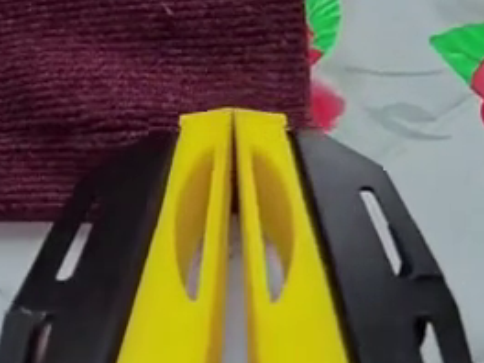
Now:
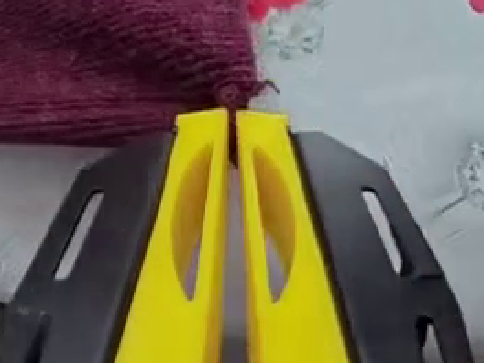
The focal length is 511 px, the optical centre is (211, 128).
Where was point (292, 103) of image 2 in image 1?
hidden
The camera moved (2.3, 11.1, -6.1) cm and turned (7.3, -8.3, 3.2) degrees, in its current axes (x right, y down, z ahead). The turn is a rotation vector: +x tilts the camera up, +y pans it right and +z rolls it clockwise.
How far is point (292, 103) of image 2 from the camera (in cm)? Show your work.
In image 1: hidden, so can't triangulate
Depth ≈ 25.2 cm
